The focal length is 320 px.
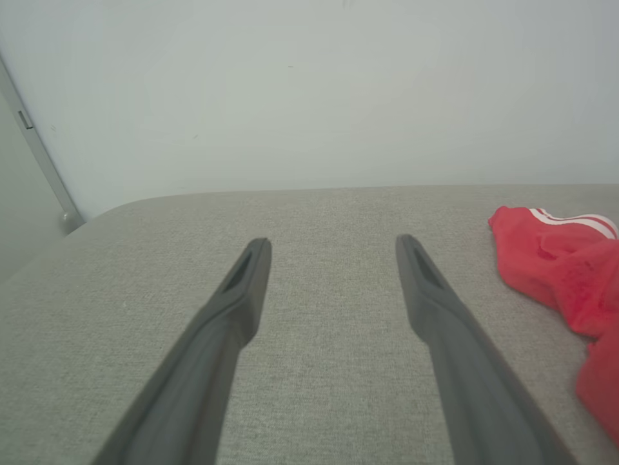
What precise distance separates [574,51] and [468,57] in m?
0.187

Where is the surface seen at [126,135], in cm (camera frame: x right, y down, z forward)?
(-38.1, -20.2, 68.7)

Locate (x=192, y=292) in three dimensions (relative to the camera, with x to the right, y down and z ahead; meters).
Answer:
(-0.104, 0.054, 0.295)

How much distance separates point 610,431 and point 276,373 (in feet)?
0.631

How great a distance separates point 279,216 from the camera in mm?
407

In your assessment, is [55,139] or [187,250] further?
[55,139]

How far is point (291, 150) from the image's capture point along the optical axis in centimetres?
64.6

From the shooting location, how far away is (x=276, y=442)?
7.23 inches

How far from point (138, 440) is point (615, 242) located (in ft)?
0.948

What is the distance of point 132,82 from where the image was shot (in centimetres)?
62.4

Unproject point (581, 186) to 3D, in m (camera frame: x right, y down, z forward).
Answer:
(0.394, -0.067, 0.402)

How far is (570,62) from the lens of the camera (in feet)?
1.572

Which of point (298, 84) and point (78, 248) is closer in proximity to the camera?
point (78, 248)

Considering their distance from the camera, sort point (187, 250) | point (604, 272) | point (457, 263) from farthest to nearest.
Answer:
point (187, 250), point (457, 263), point (604, 272)

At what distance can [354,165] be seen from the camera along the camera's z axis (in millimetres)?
641

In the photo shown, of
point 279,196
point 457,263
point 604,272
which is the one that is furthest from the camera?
point 279,196

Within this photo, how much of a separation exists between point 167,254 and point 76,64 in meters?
0.523

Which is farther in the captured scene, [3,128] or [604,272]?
[3,128]

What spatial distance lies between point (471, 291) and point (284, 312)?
0.156 m

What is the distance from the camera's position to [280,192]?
0.482m

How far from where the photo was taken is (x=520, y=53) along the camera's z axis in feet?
1.600

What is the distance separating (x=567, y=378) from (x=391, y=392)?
0.114 meters

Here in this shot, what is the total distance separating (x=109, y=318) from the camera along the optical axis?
28.3cm
